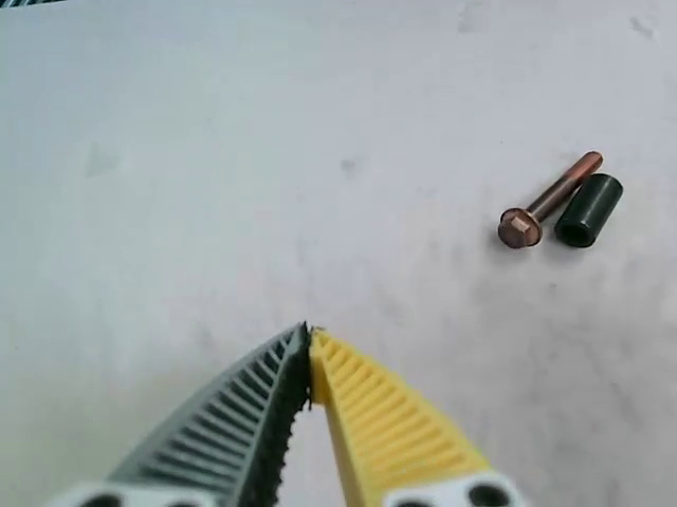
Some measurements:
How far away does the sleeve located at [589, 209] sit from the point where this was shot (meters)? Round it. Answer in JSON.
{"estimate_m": 0.21}

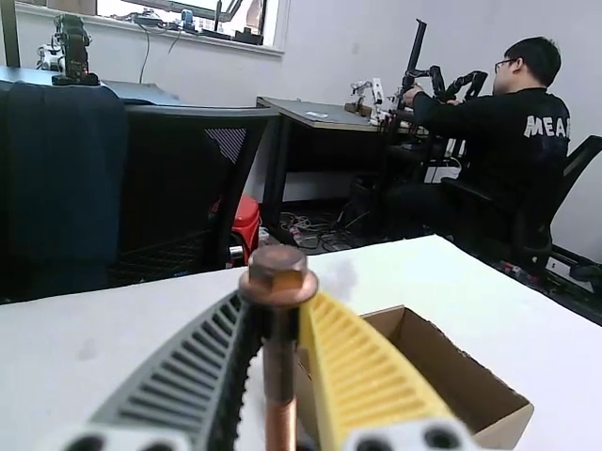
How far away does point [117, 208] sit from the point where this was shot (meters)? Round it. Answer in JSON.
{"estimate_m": 0.50}

